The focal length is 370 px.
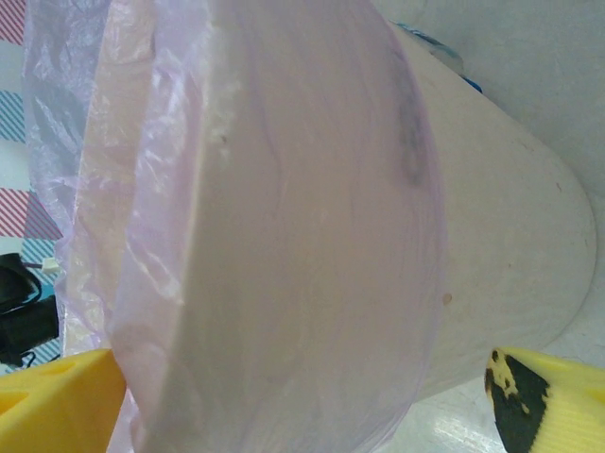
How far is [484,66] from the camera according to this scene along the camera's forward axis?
34.2 cm

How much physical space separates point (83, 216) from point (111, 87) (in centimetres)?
9.6

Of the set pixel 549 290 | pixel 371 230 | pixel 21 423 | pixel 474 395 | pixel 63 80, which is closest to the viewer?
pixel 21 423

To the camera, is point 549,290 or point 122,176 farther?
point 122,176

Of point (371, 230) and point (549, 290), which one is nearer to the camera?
point (371, 230)

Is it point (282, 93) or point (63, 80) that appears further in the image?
point (63, 80)

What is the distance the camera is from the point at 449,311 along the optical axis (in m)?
0.138

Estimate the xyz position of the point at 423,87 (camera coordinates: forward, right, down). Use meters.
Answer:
(0.134, 0.046, -0.051)

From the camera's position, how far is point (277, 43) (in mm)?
79

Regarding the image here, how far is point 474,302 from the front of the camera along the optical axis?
0.495 ft

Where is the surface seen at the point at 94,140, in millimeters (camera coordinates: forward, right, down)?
(274, -152, -65)

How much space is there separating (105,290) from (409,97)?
0.778 ft

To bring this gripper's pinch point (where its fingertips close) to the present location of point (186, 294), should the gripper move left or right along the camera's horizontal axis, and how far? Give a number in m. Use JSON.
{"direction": "left", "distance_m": 0.022}

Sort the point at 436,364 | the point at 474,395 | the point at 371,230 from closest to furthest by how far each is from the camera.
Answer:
1. the point at 371,230
2. the point at 436,364
3. the point at 474,395

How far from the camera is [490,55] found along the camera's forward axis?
1.111ft

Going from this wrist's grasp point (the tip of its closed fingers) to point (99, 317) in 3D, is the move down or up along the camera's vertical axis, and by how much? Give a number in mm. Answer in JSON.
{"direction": "down", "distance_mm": 25}

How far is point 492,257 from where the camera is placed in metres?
0.156

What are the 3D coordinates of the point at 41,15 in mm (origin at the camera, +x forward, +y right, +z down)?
(220, -153, -127)

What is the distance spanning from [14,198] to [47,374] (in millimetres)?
759

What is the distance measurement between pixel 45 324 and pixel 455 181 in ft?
1.842

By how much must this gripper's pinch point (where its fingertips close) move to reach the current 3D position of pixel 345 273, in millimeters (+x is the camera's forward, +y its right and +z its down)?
(2, 11, -23)

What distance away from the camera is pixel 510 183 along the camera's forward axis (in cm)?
17.3

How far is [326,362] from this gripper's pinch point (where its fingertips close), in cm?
0.6

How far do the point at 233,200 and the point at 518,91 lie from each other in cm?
33.4

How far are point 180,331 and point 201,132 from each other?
0.038 meters

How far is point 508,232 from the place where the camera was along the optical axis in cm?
16.6

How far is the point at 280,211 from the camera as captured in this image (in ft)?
0.260
